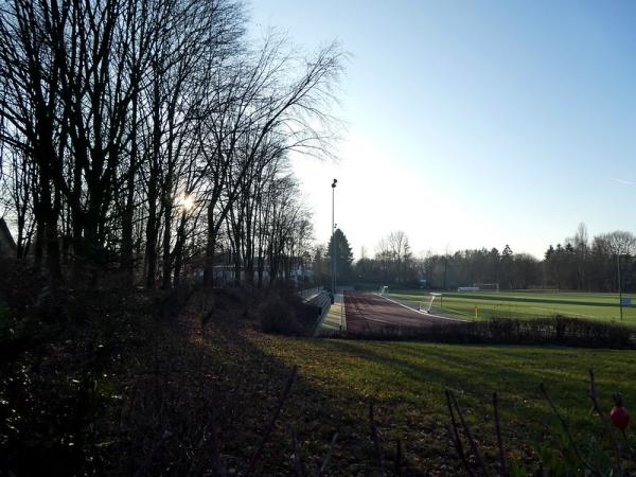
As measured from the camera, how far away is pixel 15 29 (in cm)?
1114

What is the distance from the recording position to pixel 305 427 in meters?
7.53

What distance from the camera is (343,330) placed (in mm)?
27359

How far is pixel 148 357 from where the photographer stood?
7.93 metres

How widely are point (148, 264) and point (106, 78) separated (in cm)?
534

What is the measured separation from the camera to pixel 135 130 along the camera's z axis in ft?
44.9

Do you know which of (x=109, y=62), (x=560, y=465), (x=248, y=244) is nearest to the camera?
(x=560, y=465)

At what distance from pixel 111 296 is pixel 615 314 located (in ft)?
167

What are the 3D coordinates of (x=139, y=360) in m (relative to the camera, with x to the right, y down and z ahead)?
(-2.39, 1.64, 7.25)

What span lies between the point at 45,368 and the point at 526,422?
23.2 ft

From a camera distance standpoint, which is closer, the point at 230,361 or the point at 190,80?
the point at 230,361

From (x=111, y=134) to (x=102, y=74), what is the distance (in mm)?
1339

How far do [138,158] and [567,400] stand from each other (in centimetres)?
1147

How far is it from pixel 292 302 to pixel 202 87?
82.0ft

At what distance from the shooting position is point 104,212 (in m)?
12.3

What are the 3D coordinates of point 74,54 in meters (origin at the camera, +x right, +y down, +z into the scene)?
(-5.22, -3.95, 11.64)

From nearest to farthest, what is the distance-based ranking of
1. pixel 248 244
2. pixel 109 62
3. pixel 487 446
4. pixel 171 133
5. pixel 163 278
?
pixel 487 446 < pixel 109 62 < pixel 171 133 < pixel 163 278 < pixel 248 244

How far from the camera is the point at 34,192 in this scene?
49.1ft

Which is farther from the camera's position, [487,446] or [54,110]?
[54,110]

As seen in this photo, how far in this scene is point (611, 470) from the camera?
275 centimetres

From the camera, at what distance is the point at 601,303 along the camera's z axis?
62.4m

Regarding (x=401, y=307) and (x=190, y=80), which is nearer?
(x=190, y=80)

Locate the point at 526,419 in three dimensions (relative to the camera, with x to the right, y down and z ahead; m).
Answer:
(3.31, 2.87, 8.61)
